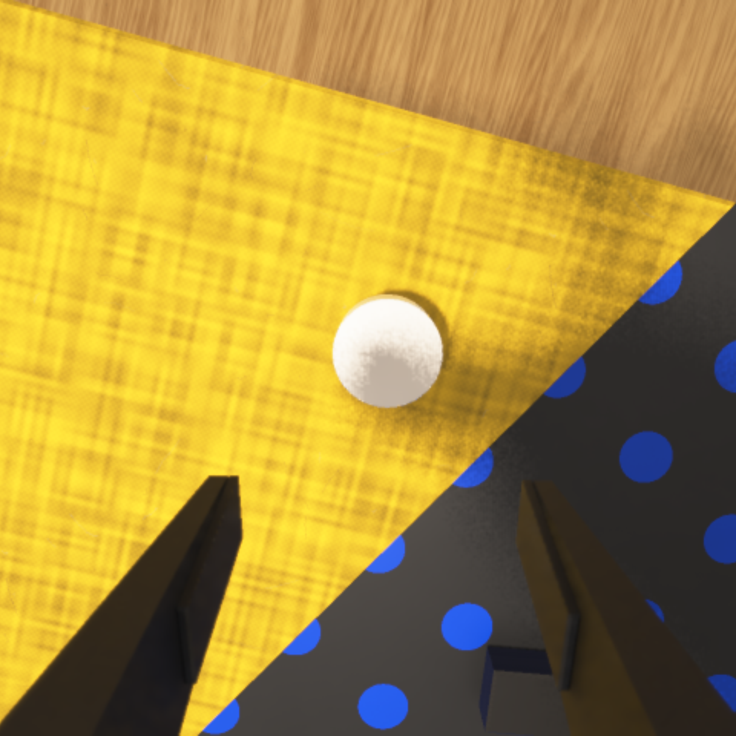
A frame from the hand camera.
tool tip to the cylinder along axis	11.5 cm
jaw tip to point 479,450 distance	14.5 cm
